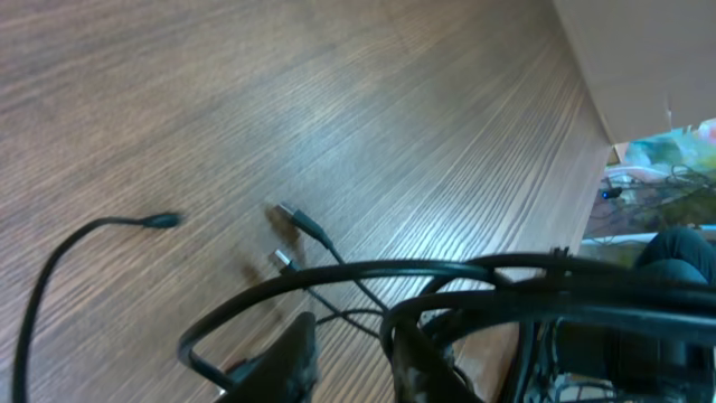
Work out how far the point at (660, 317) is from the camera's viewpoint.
3 inches.

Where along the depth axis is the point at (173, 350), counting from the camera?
8 inches.

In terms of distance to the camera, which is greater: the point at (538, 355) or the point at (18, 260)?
The point at (538, 355).

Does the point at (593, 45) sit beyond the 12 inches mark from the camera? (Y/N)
Y.

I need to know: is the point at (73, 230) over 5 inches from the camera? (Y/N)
Y.

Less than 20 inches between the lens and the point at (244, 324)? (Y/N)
Y.

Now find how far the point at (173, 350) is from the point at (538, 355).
15 inches.

